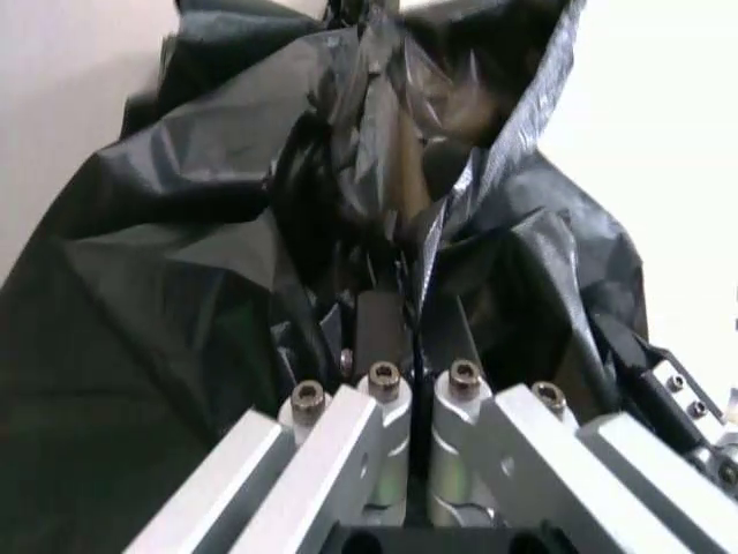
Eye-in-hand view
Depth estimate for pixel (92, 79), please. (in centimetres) 26.6 cm
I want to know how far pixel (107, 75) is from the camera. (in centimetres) 26.8 cm
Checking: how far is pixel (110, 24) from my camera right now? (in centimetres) 27.0 cm
